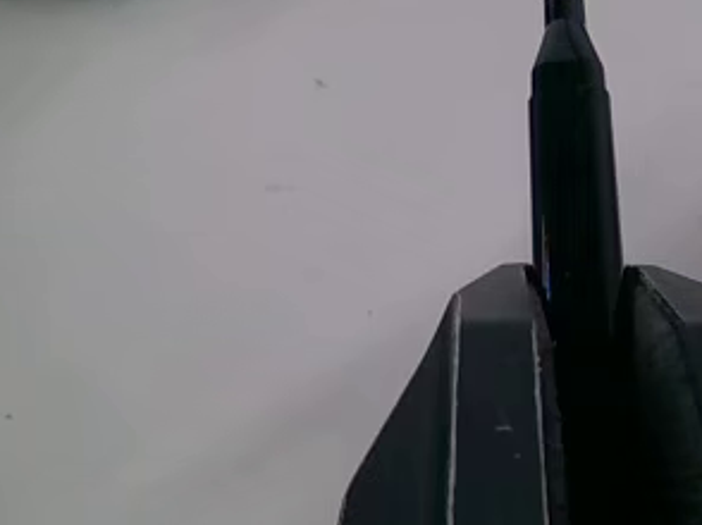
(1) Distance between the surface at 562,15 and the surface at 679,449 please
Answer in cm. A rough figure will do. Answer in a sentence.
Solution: The vector from the surface at 562,15 to the surface at 679,449 has a length of 6 cm.
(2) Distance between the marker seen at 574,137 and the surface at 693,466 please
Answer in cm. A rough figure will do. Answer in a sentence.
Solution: The vector from the marker seen at 574,137 to the surface at 693,466 has a length of 4 cm.
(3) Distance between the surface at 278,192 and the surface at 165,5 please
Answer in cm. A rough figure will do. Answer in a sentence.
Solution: The vector from the surface at 278,192 to the surface at 165,5 has a length of 9 cm.
